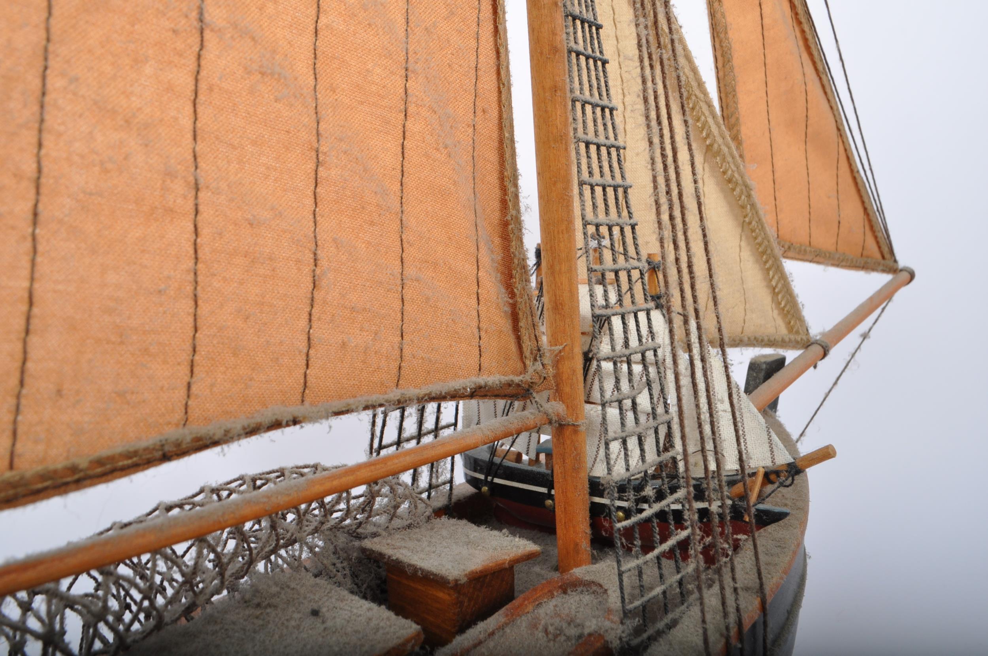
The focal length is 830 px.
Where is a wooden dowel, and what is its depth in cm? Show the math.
Location: (827, 337)
Edge pixels: (754, 404), (910, 270)
Span in the image = √((910 - 754)² + (404 - 270)²) = 206 px
Actual span ≈ 8.7 cm
Depth = focal length × actual span / span in the image = 830 × 8.7 / 206 = 35.1 cm
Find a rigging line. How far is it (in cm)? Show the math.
Location: (844, 370)
Edge pixels: (796, 443), (890, 298)
Span in the image = √((890 - 796)² + (443 - 298)²) = 173 px
Actual span ≈ 8.2 cm
Depth = focal length × actual span / span in the image = 830 × 8.2 / 173 = 39.3 cm
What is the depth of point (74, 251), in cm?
14.6
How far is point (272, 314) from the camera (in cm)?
16.5
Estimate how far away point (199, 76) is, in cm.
15.8
